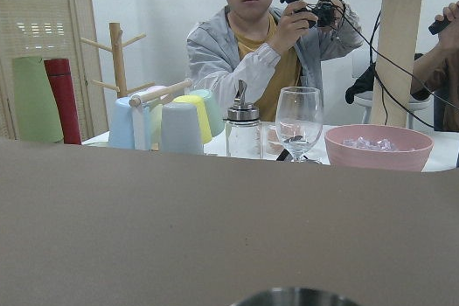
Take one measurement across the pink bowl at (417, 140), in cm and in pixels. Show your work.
True size ≈ 17.6 cm
Opposite edges: (326, 143), (430, 150)
Size in the image = √((430 − 326)² + (150 − 143)²) = 104 px
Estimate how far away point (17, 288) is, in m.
0.306
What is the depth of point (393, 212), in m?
0.437
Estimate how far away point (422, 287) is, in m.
0.314
